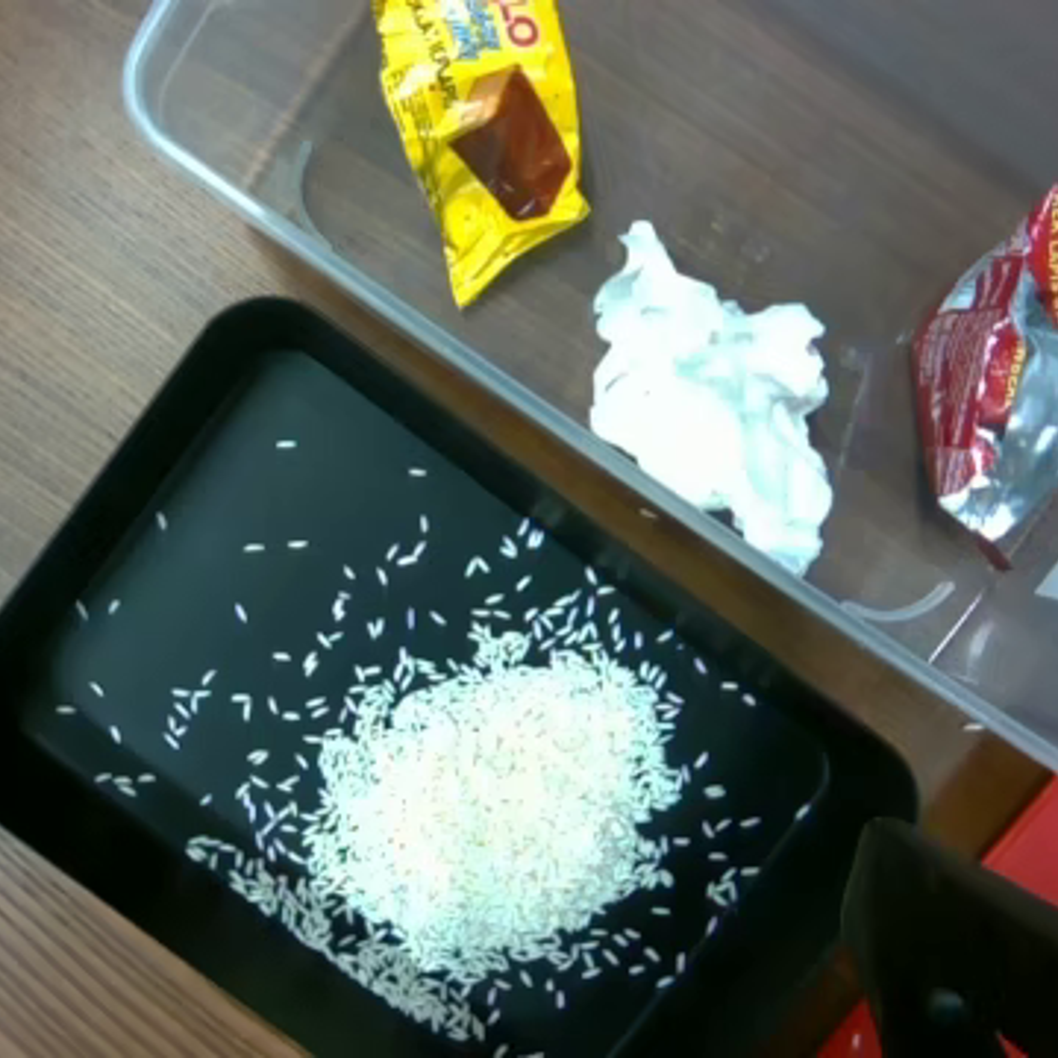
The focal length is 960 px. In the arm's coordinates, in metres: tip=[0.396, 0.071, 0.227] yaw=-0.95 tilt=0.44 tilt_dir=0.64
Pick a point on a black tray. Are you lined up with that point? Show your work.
Black tray: at (286, 451)
Where the gripper would land: (398, 617)
Error right in the picture ≈ -0.039 m
Error up in the picture ≈ 0.057 m
Picture right, in the arm's axes = (cos(yaw), sin(yaw)) = (cos(-0.95), sin(-0.95)) = (0.582, -0.813)
Picture up, in the arm's axes = (-sin(yaw), cos(yaw)) = (0.813, 0.582)
Move = error right · picture right + error up · picture up = -0.039 · (0.582, -0.813) + 0.057 · (0.813, 0.582) = (0.024, 0.065) m
New position = tip + move = (0.396, 0.071) + (0.024, 0.065) = (0.420, 0.136) m
Distance to move = √(0.024² + 0.065²) = 0.069 m
Lined up (within 0.02 m)? 0.069 ≥ 0.02, so no
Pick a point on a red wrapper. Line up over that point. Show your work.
Red wrapper: at (1018, 339)
Where the gripper would land: (398, 617)
Error right in the picture ≈ 0.181 m
Error up in the picture ≈ 0.090 m
Picture right, in the arm's axes = (cos(yaw), sin(yaw)) = (cos(-0.95), sin(-0.95)) = (0.582, -0.813)
Picture up, in the arm's axes = (-sin(yaw), cos(yaw)) = (0.813, 0.582)
Move = error right · picture right + error up · picture up = 0.181 · (0.582, -0.813) + 0.090 · (0.813, 0.582) = (0.179, -0.095) m
New position = tip + move = (0.396, 0.071) + (0.179, -0.095) = (0.575, -0.024) m
Distance to move = √(0.179² + (-0.095)²) = 0.203 m
Lined up before moving (within 0.02 m)? 0.203 ≥ 0.02, so no
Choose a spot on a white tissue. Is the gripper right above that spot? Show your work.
White tissue: at (709, 371)
Where the gripper would land: (398, 617)
Error right in the picture ≈ 0.096 m
Error up in the picture ≈ 0.080 m
Picture right, in the arm's axes = (cos(yaw), sin(yaw)) = (cos(-0.95), sin(-0.95)) = (0.582, -0.813)
Picture up, in the arm's axes = (-sin(yaw), cos(yaw)) = (0.813, 0.582)
Move = error right · picture right + error up · picture up = 0.096 · (0.582, -0.813) + 0.080 · (0.813, 0.582) = (0.121, -0.031) m
New position = tip + move = (0.396, 0.071) + (0.121, -0.031) = (0.517, 0.040) m
Distance to move = √(0.121² + (-0.031)²) = 0.125 m
Lined up (within 0.02 m)? 0.125 ≥ 0.02, so no
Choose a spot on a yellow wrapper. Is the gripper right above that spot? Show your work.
Yellow wrapper: at (474, 60)
Where the gripper would land: (398, 617)
Error right in the picture ≈ 0.020 m
Error up in the picture ≈ 0.166 m
Picture right, in the arm's axes = (cos(yaw), sin(yaw)) = (cos(-0.95), sin(-0.95)) = (0.582, -0.813)
Picture up, in the arm's axes = (-sin(yaw), cos(yaw)) = (0.813, 0.582)
Move = error right · picture right + error up · picture up = 0.020 · (0.582, -0.813) + 0.166 · (0.813, 0.582) = (0.147, 0.080) m
New position = tip + move = (0.396, 0.071) + (0.147, 0.080) = (0.543, 0.151) m
Distance to move = √(0.147² + 0.080²) = 0.167 m
Lined up (within 0.02 m)? 0.167 ≥ 0.02, so no
